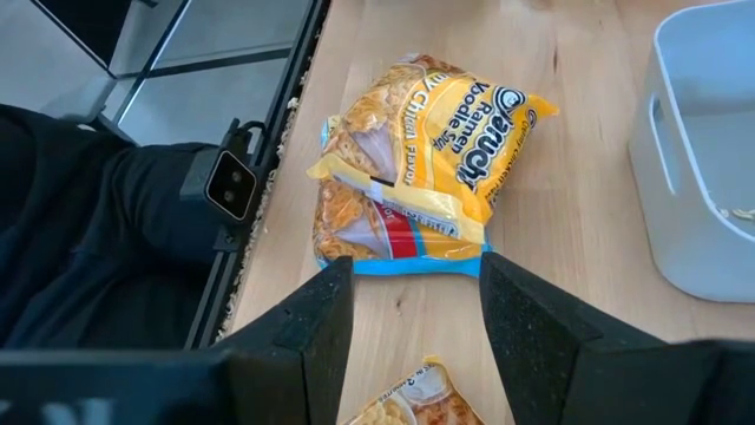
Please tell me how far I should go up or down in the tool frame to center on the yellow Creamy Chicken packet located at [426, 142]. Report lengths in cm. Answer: up by 1.7
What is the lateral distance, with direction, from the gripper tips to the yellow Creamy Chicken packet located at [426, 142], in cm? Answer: right by 1.8
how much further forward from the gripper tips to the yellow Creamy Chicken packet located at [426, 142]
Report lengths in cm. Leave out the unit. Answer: 12.4
